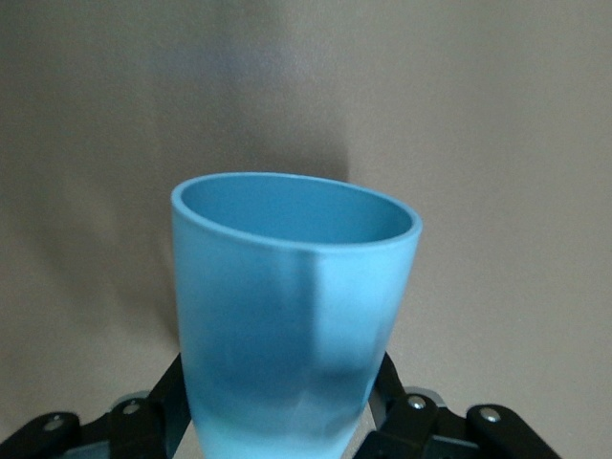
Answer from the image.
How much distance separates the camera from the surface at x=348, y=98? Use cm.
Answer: It's about 16.9 centimetres away.
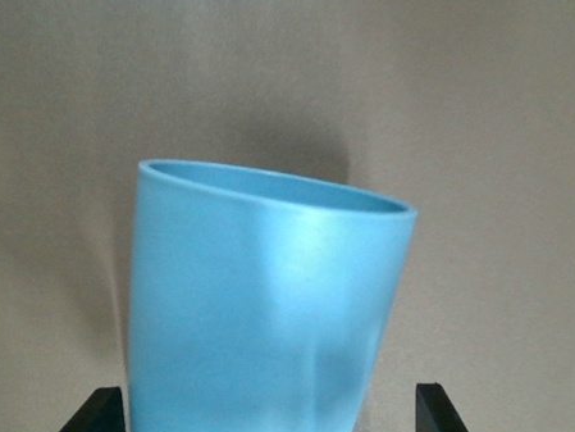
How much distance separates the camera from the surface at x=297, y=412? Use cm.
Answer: It's about 12.2 centimetres away.
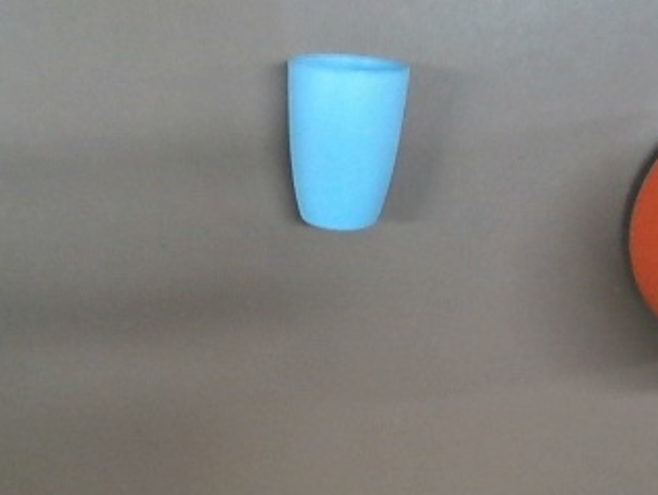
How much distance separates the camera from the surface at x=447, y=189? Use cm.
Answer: It's about 57.2 centimetres away.
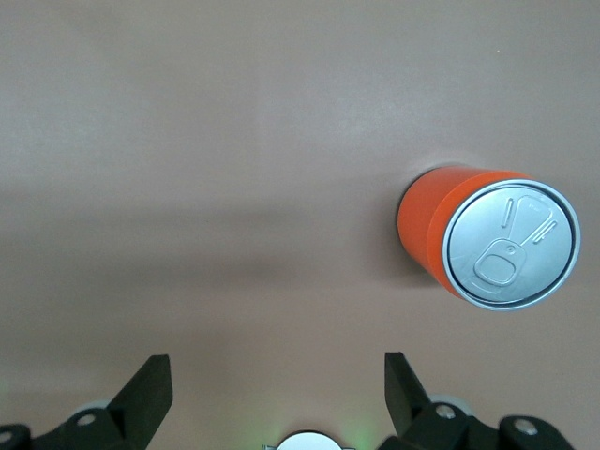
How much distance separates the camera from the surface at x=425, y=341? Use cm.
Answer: It's about 68.8 centimetres away.
